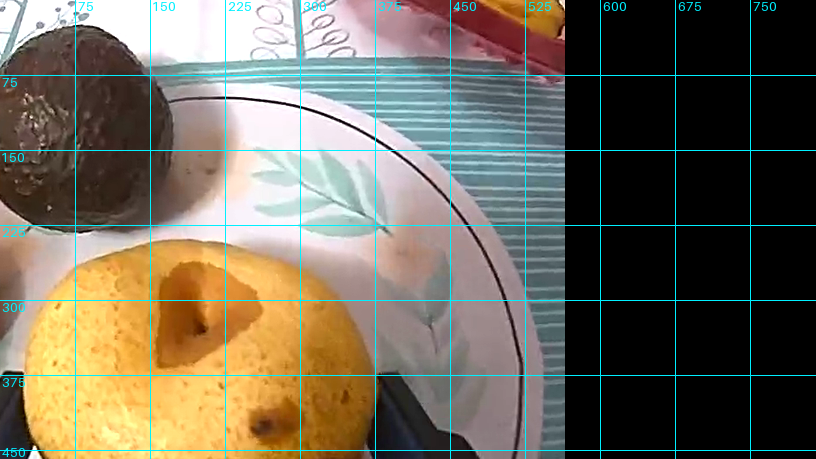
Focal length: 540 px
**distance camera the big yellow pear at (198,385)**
approximately 8.4 cm

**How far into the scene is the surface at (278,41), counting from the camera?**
approximately 19.4 cm

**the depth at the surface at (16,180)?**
approximately 12.5 cm

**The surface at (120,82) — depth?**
approximately 12.9 cm

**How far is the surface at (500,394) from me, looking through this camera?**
approximately 13.3 cm

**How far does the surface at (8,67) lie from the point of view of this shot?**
approximately 13.4 cm

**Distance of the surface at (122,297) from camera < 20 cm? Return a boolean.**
true

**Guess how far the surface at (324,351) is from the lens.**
approximately 9.3 cm

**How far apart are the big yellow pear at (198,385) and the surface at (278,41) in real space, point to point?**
approximately 14.7 cm

